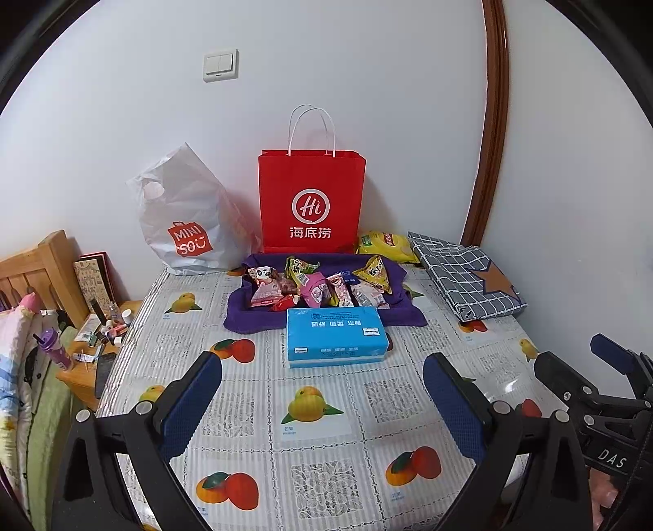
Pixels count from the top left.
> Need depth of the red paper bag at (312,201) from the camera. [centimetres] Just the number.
54
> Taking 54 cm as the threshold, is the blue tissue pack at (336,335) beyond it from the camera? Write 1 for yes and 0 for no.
0
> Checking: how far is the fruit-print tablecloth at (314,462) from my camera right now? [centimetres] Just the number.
26
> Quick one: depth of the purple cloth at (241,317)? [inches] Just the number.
17
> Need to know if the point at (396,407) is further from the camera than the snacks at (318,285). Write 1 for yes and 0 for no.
0
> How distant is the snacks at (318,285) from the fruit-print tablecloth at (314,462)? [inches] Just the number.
12
